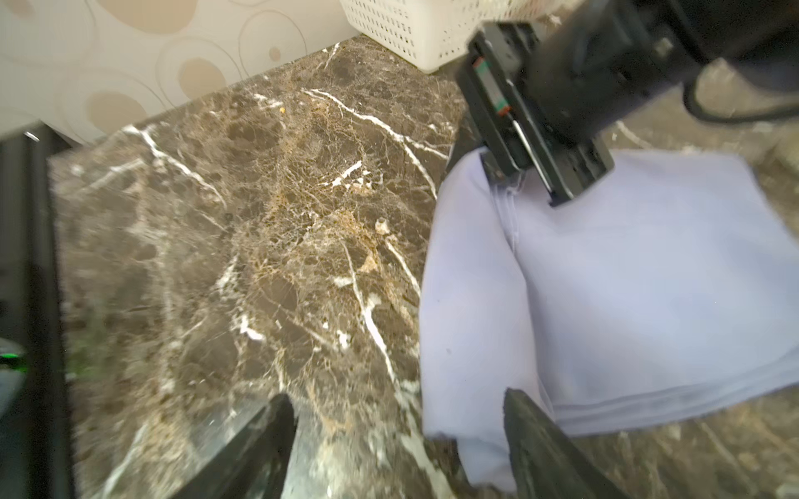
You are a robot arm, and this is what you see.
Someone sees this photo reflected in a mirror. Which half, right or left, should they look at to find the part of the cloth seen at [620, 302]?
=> Left
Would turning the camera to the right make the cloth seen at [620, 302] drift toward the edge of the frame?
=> No
